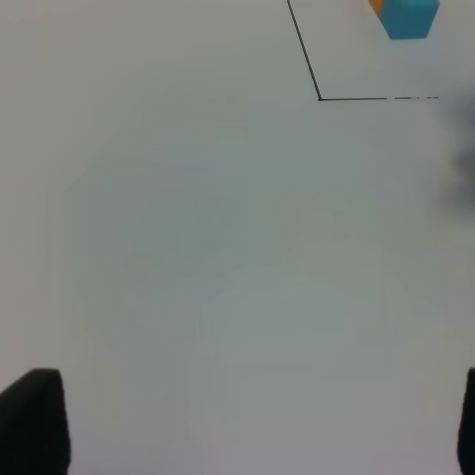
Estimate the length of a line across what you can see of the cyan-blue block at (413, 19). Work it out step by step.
True size: about 4.9 cm
Edges: (380, 19), (432, 19)
Apparent size = 432 - 380 = 52 px
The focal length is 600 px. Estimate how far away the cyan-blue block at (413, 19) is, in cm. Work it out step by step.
Depth = focal length * true size / apparent size = 600 * 4.9 / 52 = 56.5 cm
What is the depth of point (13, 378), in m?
0.328
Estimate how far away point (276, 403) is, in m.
0.342
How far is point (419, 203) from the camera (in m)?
0.454
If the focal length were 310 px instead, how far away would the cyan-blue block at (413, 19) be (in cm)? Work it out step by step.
Depth = focal length * true size / apparent size = 310 * 4.9 / 52 = 29.2 cm
